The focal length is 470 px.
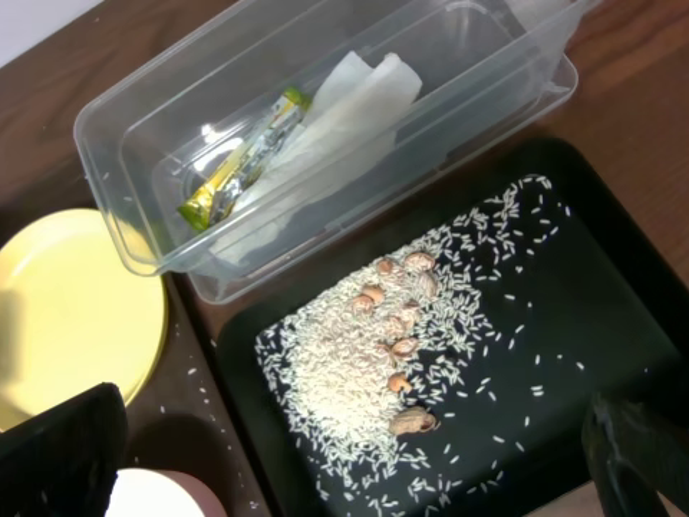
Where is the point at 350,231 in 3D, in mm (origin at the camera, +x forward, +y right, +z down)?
(348, 5, -20)

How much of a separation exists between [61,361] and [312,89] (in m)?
0.300

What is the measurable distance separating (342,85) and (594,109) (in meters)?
0.186

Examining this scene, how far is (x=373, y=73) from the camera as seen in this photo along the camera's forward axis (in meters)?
0.342

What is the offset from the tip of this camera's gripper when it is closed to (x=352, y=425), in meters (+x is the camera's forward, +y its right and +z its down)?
(0.224, 0.005, 0.080)

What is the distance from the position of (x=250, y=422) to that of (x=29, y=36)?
0.440 metres

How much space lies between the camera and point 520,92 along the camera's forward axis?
318 mm

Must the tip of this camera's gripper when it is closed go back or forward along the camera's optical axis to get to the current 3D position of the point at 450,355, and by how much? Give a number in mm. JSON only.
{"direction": "forward", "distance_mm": 219}

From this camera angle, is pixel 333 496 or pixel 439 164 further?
pixel 439 164

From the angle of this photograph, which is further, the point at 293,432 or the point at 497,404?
the point at 293,432

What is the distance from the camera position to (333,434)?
32.1cm

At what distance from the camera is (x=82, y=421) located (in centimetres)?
8.1

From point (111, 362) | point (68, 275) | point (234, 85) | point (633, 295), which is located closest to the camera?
point (633, 295)

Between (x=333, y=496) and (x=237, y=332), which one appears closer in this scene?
(x=333, y=496)

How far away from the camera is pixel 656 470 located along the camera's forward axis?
2.89 inches

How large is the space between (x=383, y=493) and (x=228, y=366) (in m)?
0.140

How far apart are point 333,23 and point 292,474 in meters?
0.324

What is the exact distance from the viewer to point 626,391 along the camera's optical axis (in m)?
0.286

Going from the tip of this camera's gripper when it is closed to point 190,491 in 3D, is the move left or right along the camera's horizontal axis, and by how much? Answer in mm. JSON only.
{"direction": "left", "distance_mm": 99}

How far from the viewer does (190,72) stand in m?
0.316

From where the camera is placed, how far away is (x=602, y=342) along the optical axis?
29.5 cm

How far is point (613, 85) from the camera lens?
331mm

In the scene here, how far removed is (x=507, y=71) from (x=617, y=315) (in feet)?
0.554

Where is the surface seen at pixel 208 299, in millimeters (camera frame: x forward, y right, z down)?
(359, -104, 31)

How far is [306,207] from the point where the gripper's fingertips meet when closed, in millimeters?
230

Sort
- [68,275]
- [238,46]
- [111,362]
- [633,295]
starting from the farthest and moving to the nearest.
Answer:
[68,275] > [111,362] > [238,46] > [633,295]

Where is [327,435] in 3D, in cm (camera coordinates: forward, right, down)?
(32.2, -1.1, 12.2)
